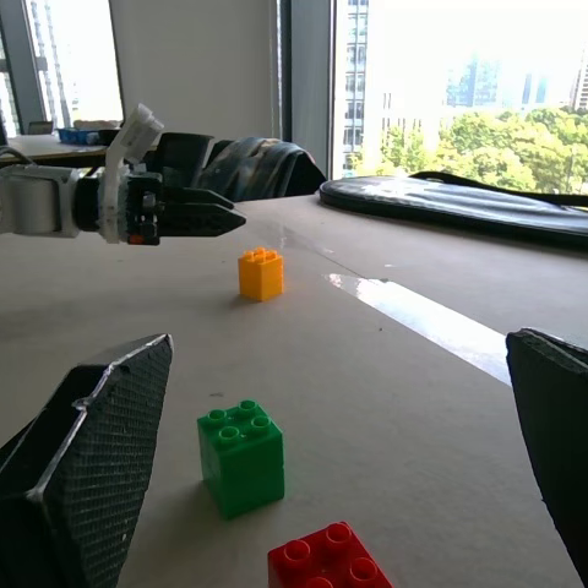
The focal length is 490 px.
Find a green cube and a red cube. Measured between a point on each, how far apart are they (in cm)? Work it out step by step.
Green cube: pixel (241, 450), depth ≈ 21.0 cm
Red cube: pixel (328, 557), depth ≈ 15.9 cm
Gap across the image ≈ 4.0 cm
Depth gap = 21.0 - 15.9 = 5.1 cm
Distance = sqrt(gap across the image^2 + depth gap^2) = sqrt(4.0^2 + 5.1^2) = 6.5 cm
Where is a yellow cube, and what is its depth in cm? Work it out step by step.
Location: (261, 266)
Edge pixels: (260, 248), (260, 300)
Size in pixels = 300 - 248 = 52 px
Actual size ≈ 4.7 cm
Depth = focal length * actual size / size in pixels = 490 * 4.7 / 52 = 44.3 cm
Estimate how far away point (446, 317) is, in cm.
41.0
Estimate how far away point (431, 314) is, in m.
0.415
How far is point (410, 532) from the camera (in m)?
0.209
